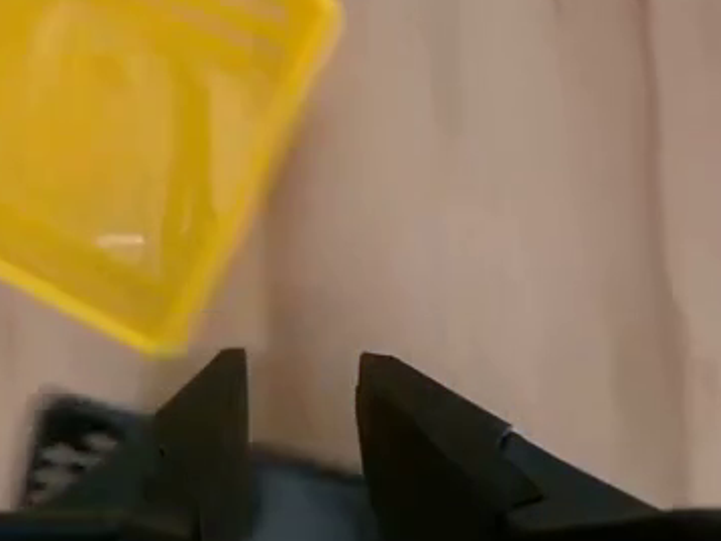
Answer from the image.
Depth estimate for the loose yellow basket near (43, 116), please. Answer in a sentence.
From where the picture was taken, the loose yellow basket near (43, 116) is about 9.0 inches away.

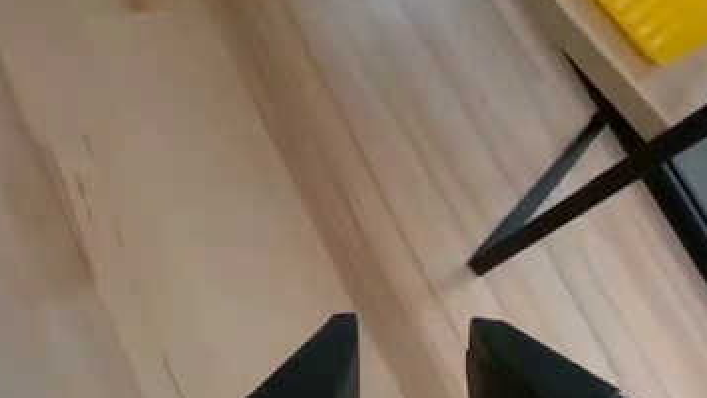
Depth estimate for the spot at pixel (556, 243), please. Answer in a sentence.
From where the picture was taken, the spot at pixel (556, 243) is about 16.4 inches away.

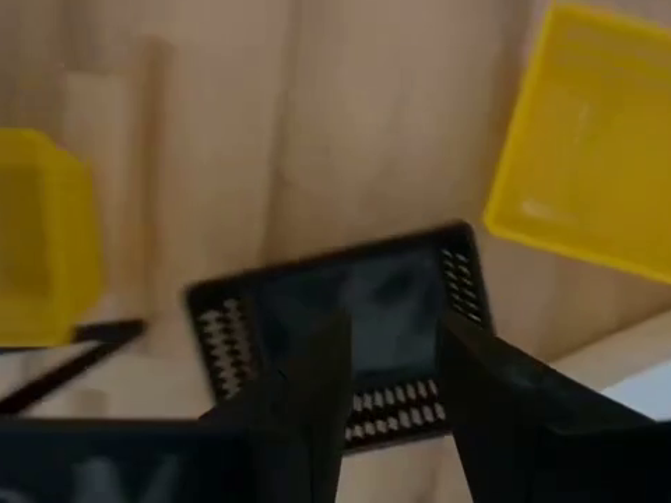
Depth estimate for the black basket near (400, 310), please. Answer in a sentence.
From where the picture was taken, the black basket near (400, 310) is about 11.4 inches away.

